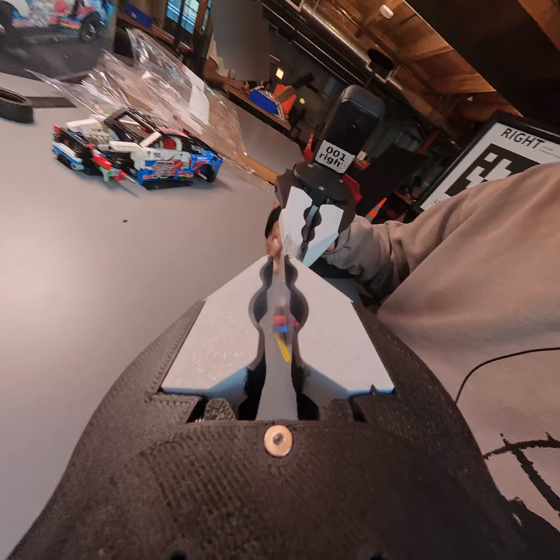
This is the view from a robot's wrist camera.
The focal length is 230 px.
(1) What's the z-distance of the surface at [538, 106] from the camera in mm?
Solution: 3278
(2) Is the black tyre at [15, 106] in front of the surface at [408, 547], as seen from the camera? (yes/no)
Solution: No.
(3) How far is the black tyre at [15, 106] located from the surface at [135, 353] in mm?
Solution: 371
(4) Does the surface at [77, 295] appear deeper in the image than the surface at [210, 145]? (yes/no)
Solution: No.
